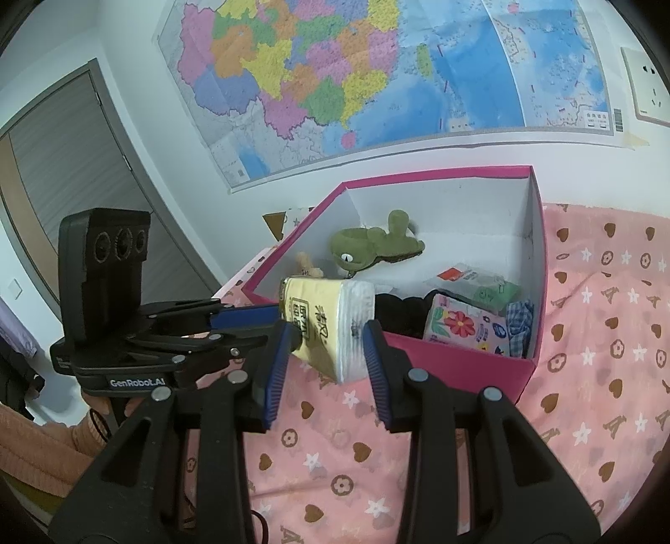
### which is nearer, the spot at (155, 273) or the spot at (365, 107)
the spot at (365, 107)

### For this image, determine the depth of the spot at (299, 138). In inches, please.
17.3 inches

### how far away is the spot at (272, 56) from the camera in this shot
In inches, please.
13.1 inches

